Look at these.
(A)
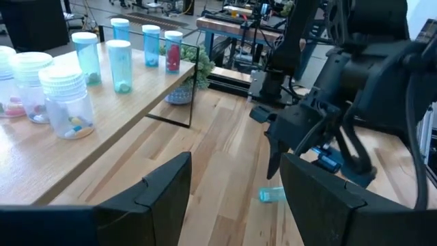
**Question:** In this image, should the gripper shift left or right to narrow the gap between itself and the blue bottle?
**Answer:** Left.

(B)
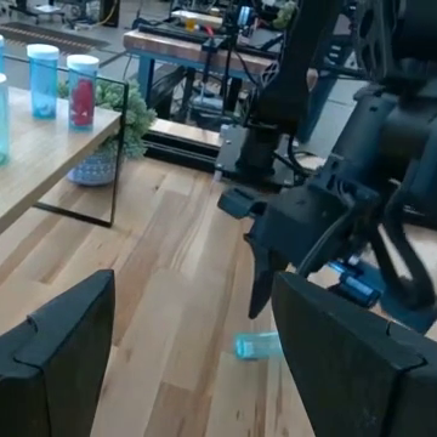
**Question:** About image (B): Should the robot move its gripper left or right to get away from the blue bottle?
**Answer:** Right.

